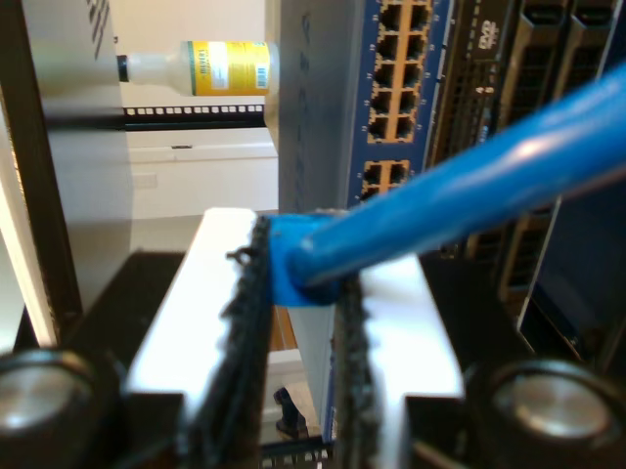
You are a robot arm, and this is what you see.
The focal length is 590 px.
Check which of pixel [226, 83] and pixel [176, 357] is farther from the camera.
Pixel [226, 83], it's more distant.
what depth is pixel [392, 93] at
It's roughly 0.331 m from the lens.
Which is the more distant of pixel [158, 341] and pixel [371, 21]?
That's pixel [371, 21].
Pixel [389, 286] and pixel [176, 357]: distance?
I get 0.031 m.
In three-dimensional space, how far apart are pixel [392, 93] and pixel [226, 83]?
roughly 0.662 m
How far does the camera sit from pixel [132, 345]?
0.070 m.
